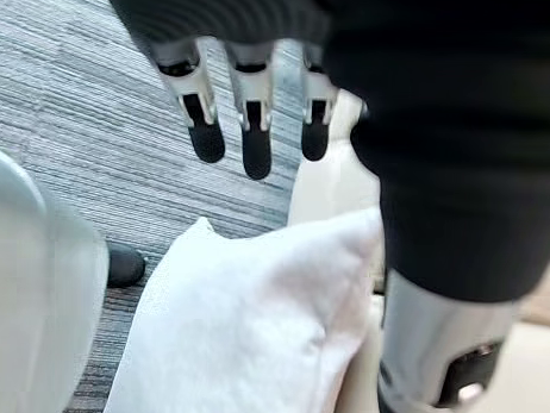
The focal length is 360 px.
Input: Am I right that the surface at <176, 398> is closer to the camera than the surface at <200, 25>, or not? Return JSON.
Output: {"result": false}
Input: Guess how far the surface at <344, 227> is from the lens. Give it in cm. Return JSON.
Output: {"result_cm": 26.0}
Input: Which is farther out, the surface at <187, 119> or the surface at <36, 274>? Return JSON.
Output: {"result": "surface at <187, 119>"}
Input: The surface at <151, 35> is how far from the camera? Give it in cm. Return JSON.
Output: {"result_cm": 8.9}
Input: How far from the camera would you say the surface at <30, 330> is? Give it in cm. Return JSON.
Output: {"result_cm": 10.1}
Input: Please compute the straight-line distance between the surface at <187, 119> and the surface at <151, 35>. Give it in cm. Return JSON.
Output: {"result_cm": 7.9}
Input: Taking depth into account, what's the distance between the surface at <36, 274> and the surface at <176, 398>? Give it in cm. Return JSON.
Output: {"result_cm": 23.2}
